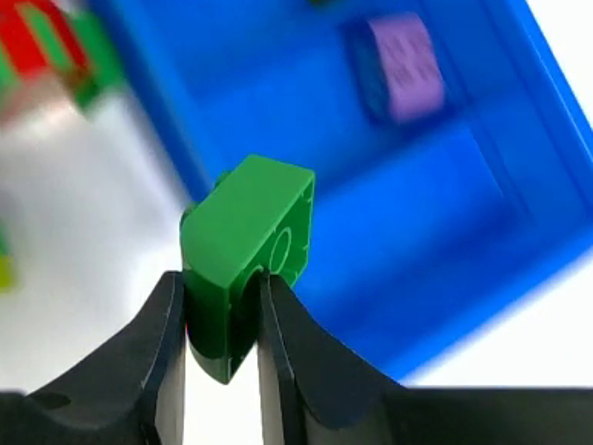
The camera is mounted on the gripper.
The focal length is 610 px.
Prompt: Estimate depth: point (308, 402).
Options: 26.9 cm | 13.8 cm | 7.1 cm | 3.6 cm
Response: 7.1 cm

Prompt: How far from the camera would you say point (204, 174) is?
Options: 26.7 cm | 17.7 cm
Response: 26.7 cm

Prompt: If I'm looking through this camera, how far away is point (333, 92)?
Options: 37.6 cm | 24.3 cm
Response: 37.6 cm

